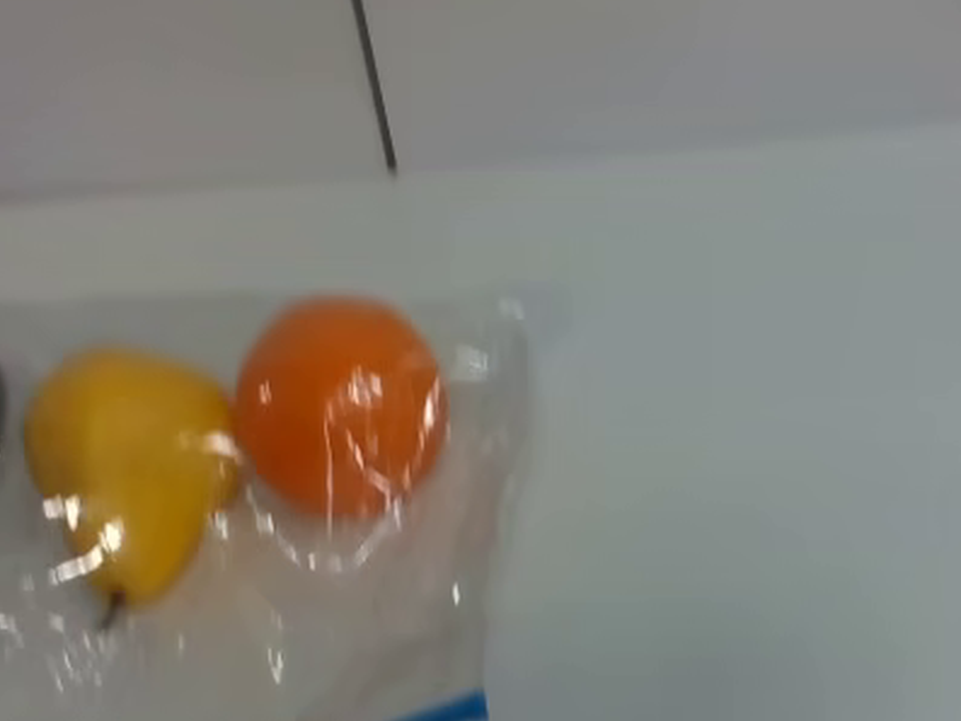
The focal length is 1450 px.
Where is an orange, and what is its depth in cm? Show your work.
Pixel: (340, 405)
Edge pixels: (266, 331), (417, 482)
Size in pixels = sqrt((417 - 266)^2 + (482 - 331)^2) = 214 px
Physical size ≈ 7.5 cm
Depth = focal length * physical size / size in pixels = 1450 * 7.5 / 214 = 50.8 cm
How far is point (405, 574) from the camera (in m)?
0.488
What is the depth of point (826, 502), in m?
0.496
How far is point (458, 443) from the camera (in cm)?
52.9
